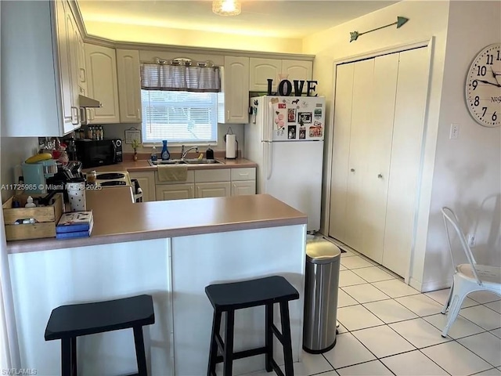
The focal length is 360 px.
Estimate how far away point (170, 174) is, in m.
3.852
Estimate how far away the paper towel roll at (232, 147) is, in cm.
447.3
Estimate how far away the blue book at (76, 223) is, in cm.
160.4
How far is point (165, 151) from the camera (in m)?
4.309
